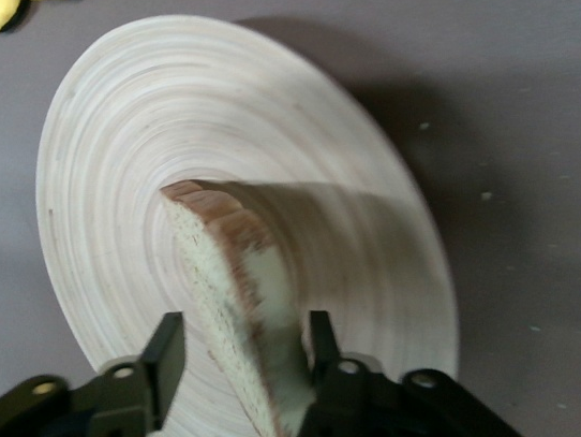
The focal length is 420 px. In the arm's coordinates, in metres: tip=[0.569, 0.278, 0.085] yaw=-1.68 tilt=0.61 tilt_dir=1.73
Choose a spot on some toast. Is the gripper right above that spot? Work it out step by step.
Toast: pixel (234, 275)
Going straight down, the gripper lands at: (245, 332)
Error right in the picture ≈ 0.003 m
Error up in the picture ≈ 0.028 m
Picture right, in the arm's axes = (cos(yaw), sin(yaw)) = (cos(-1.68), sin(-1.68)) = (-0.109, -0.994)
Picture up, in the arm's axes = (-sin(yaw), cos(yaw)) = (0.994, -0.109)
Move = error right · picture right + error up · picture up = 0.003 · (-0.109, -0.994) + 0.028 · (0.994, -0.109) = (0.028, -0.006) m
Target = tip + move = (0.569, 0.278) + (0.028, -0.006) = (0.597, 0.272) m
Length of the move = √(0.028² + (-0.006)²) = 0.029 m
Lined up (within 0.02 m)? 0.029 ≥ 0.02, so no
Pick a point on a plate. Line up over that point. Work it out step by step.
Plate: pixel (195, 104)
Going straight down, the gripper lands at: (245, 332)
Error right in the picture ≈ -0.079 m
Error up in the picture ≈ 0.081 m
Picture right, in the arm's axes = (cos(yaw), sin(yaw)) = (cos(-1.68), sin(-1.68)) = (-0.109, -0.994)
Picture up, in the arm's axes = (-sin(yaw), cos(yaw)) = (0.994, -0.109)
Move = error right · picture right + error up · picture up = -0.079 · (-0.109, -0.994) + 0.081 · (0.994, -0.109) = (0.089, 0.070) m
Target = tip + move = (0.569, 0.278) + (0.089, 0.070) = (0.658, 0.348) m
Length of the move = √(0.089² + 0.070²) = 0.113 m
Lined up before the move (within 0.02 m)? 0.113 ≥ 0.02, so no
